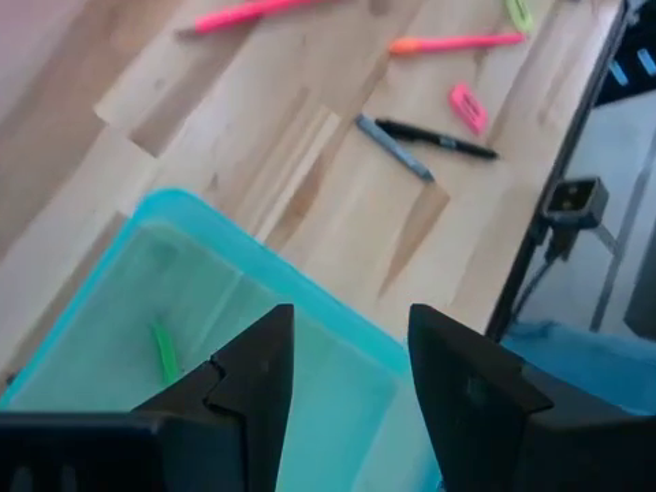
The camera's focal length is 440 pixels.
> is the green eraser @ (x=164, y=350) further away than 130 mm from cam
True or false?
true
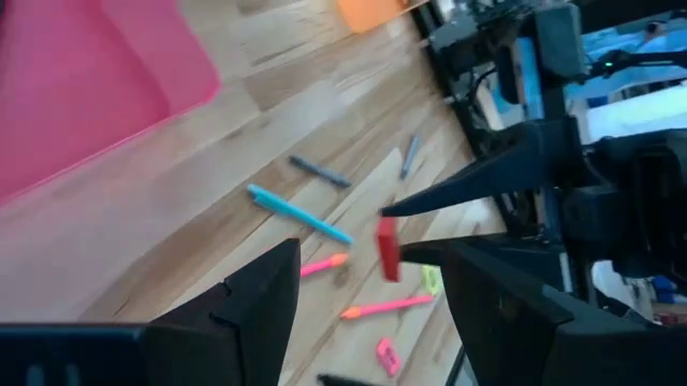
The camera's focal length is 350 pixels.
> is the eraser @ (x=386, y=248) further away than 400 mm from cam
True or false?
false
